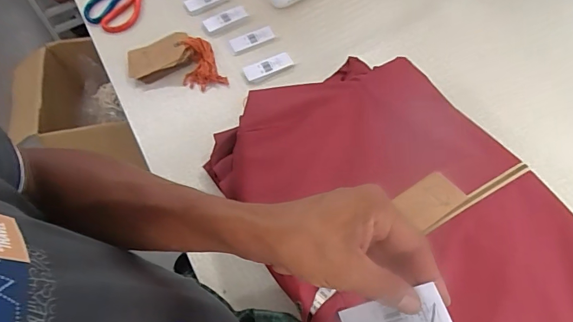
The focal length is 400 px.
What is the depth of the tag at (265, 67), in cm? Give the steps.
Edge pixels: (244, 76), (291, 58)
Real span ≈ 9.0 cm
Apparent span = √((291 - 244)² + (76 - 58)²) = 50 px
Distance = focal length × real span / apparent span = 400 × 9.0 / 50 = 72.0 cm
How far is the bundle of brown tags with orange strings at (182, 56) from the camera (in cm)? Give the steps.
Edge pixels: (127, 66), (227, 79)
Real span ≈ 17.9 cm
Apparent span = √((227 - 127)² + (79 - 66)²) = 101 px
Distance = focal length × real span / apparent span = 400 × 17.9 / 101 = 70.9 cm
